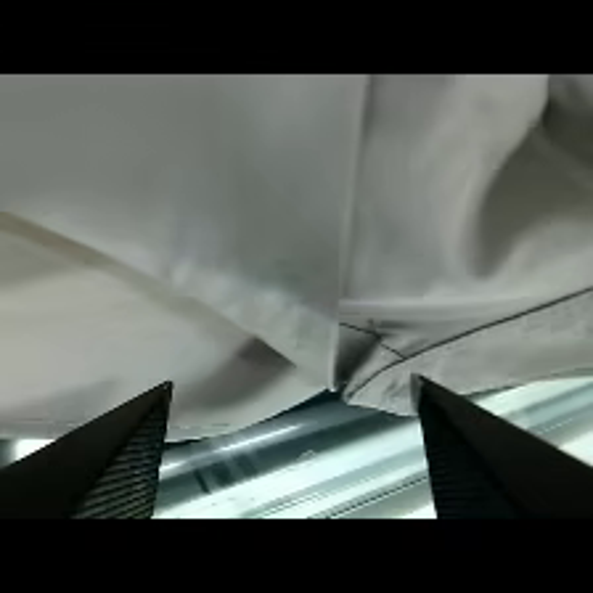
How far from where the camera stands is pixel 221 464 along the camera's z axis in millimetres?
261

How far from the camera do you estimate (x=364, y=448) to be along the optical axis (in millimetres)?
297

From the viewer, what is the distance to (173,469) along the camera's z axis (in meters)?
0.250

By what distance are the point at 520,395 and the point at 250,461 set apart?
0.171 m

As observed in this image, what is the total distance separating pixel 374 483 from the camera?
0.987ft

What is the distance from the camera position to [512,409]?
0.353 m

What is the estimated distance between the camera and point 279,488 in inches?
10.94

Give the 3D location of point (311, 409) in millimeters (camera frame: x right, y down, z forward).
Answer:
(15, 44, 273)

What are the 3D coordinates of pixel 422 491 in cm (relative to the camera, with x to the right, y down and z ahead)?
(7.3, 9.2, 31.8)

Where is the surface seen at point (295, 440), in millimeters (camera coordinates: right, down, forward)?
(8, 58, 276)

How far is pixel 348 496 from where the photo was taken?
29.3 centimetres

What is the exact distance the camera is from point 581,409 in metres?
0.381

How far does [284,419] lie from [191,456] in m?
0.042

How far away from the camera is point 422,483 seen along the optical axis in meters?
0.317

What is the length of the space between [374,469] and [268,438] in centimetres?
6.5
